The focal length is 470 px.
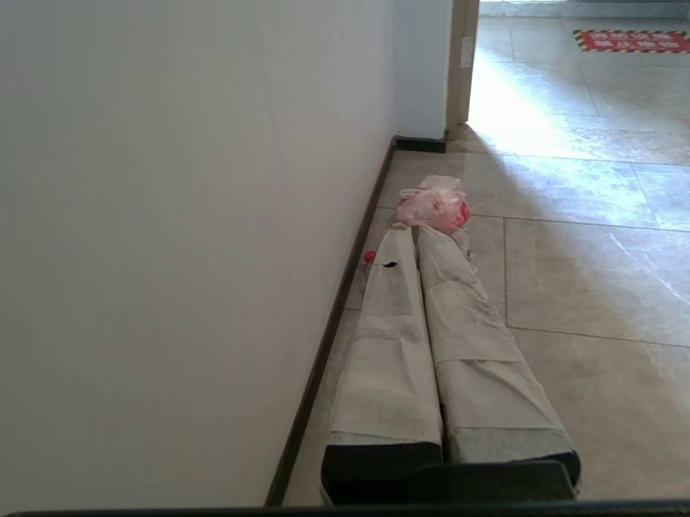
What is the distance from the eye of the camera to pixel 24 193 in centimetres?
27.6

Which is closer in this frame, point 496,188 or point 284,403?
point 284,403

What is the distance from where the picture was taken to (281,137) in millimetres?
638

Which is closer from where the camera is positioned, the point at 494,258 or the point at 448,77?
the point at 494,258

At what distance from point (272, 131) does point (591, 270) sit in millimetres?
854

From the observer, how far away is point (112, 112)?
0.336 metres

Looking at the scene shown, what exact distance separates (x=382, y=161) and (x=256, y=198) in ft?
2.981

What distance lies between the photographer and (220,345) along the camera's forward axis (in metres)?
0.524

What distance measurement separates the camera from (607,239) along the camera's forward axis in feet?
3.828

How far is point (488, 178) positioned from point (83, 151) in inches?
50.78

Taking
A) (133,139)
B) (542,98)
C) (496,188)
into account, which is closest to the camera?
(133,139)

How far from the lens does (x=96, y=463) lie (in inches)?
13.88

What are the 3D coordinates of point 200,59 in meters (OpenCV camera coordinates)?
(-0.129, -0.180, 0.434)

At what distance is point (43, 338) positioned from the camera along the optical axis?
29.8cm

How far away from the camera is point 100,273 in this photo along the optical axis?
1.116 feet

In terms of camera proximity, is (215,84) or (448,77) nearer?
(215,84)

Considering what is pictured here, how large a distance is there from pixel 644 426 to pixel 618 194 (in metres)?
0.771

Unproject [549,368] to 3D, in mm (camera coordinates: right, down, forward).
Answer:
(399, 214, 886)

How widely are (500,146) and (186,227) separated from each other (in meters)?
1.381

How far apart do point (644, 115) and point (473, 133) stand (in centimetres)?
67.7

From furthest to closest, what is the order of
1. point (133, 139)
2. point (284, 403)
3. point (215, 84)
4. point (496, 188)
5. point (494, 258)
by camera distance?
point (496, 188) → point (494, 258) → point (284, 403) → point (215, 84) → point (133, 139)

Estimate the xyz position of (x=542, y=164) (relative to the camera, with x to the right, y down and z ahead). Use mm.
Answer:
(636, -302, 1474)

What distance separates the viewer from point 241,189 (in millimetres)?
539
